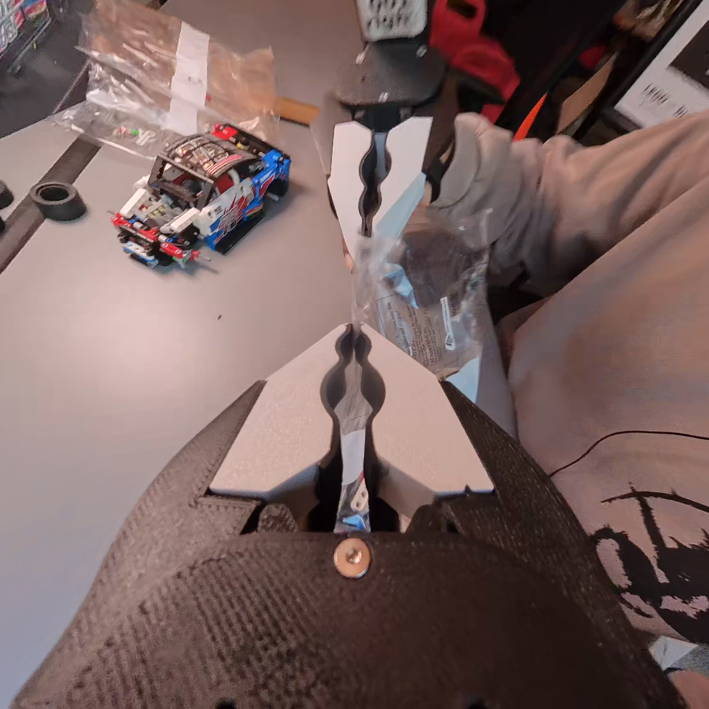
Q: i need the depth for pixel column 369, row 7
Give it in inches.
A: 6.9
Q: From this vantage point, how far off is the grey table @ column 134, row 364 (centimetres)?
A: 29.1
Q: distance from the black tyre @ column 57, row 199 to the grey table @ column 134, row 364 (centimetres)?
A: 24.4
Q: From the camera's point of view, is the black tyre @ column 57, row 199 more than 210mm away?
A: yes
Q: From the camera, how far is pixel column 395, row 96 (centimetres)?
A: 18.7
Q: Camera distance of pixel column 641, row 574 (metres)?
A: 0.231
